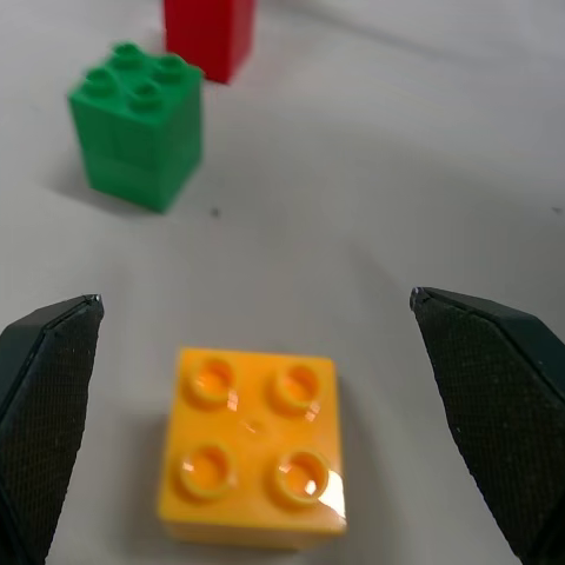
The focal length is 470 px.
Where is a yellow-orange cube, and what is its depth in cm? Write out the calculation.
Pixel: (257, 447)
Opposite edges: (165, 443), (341, 455)
Apparent size = √((341 − 165)² + (455 − 443)²) = 176 px
Real size ≈ 3.4 cm
Depth = focal length × real size ÷ apparent size = 470 × 3.4 ÷ 176 = 9.1 cm
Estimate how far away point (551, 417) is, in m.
0.06
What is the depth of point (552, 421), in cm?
6.1
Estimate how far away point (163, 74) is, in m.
0.14
